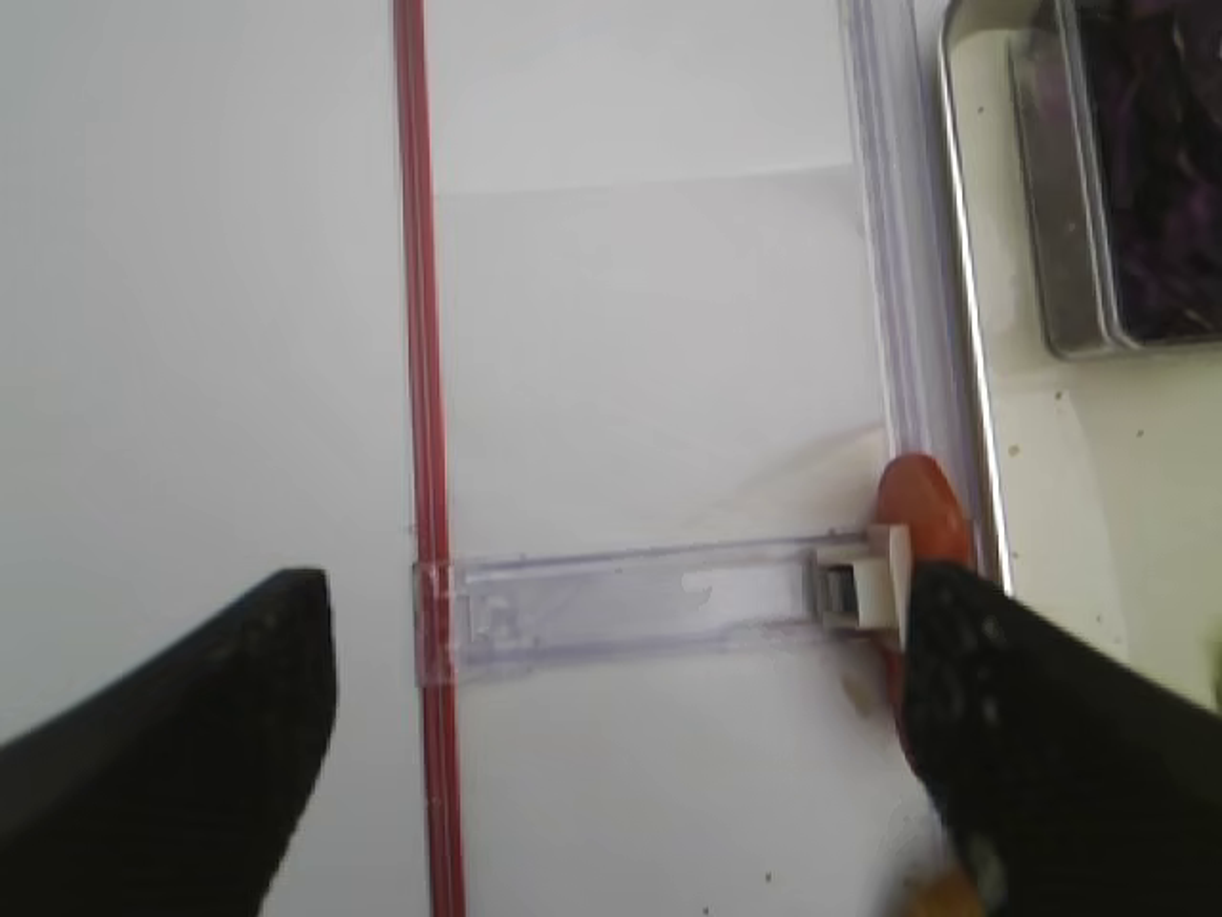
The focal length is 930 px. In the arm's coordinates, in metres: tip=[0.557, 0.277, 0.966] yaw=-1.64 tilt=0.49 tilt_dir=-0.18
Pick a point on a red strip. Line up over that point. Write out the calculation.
Red strip: pixel (434, 793)
Going straight down, the gripper lands at: (578, 563)
Gap right in the picture ~ -0.047 m
Gap up in the picture ~ -0.073 m
Picture right, in the arm's axes = (cos(yaw), sin(yaw)) = (cos(-1.64), sin(-1.64)) = (-0.069, -0.998)
Picture up, in the arm's axes = (-sin(yaw), cos(yaw)) = (0.998, -0.069)
Move = gap right * picture right + gap up * picture up = -0.047 * (-0.069, -0.998) + (-0.073) * (0.998, -0.069) = (-0.070, 0.052) m
Goal = tip + move = (0.557, 0.277) + (-0.070, 0.052) = (0.487, 0.329) m
Length of the move = sqrt((-0.070)**2 + 0.052**2) = 0.087 m
Lined up already (within 0.02 m)? 0.087 >= 0.02, so no
